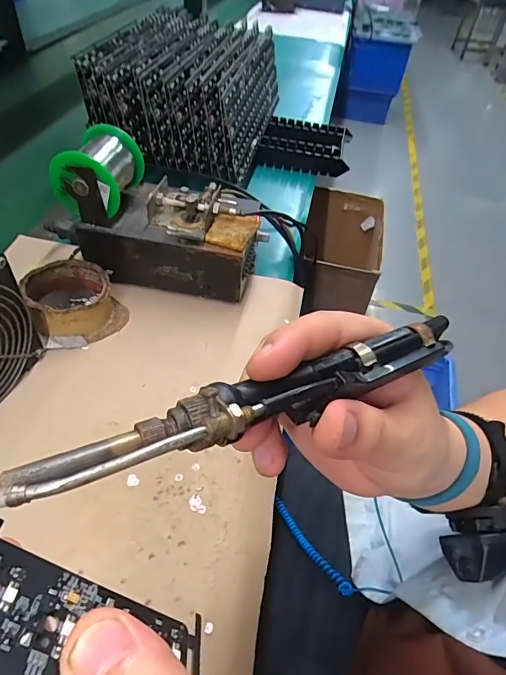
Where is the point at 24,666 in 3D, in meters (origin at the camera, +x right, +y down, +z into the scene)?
(-0.058, 0.083, 0.108)

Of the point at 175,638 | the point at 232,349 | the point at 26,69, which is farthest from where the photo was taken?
the point at 26,69

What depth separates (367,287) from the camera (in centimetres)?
120.7

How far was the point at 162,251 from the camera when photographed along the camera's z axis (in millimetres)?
447

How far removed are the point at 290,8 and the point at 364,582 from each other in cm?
198.2

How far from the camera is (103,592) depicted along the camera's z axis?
0.451 ft

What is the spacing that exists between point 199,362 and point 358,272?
85.5 cm

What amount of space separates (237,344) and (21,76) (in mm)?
1118

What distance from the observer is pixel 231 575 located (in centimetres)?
29.9

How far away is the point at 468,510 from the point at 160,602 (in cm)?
21.8

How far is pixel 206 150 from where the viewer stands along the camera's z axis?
0.624 metres

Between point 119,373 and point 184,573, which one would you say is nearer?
point 184,573

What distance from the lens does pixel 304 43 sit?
124.7cm

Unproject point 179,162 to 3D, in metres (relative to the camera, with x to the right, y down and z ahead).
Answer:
(-0.105, -0.251, 0.620)

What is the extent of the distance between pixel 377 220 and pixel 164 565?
1424mm

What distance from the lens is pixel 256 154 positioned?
711 mm

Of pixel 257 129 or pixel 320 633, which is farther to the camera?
pixel 257 129

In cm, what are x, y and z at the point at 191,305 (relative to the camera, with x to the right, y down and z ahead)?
(-6.8, -3.6, 48.0)

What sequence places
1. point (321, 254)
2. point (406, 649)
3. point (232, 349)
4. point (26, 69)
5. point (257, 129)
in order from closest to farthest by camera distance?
point (406, 649) → point (232, 349) → point (257, 129) → point (26, 69) → point (321, 254)

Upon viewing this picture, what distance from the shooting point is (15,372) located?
14.84 inches

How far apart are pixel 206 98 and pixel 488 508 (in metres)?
0.558

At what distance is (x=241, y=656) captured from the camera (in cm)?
27.2

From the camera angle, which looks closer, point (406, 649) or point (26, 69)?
point (406, 649)
